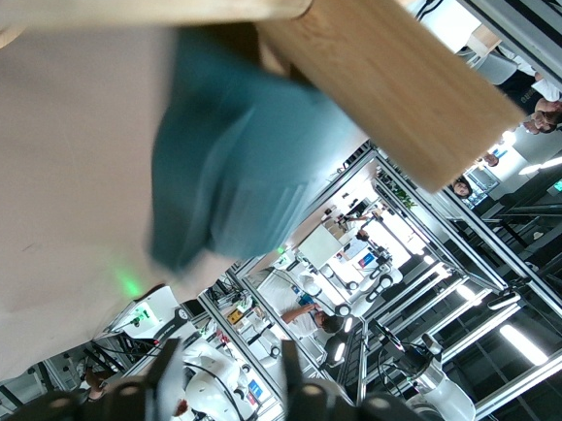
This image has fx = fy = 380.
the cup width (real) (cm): 5.7
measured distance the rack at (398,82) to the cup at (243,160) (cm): 5.2
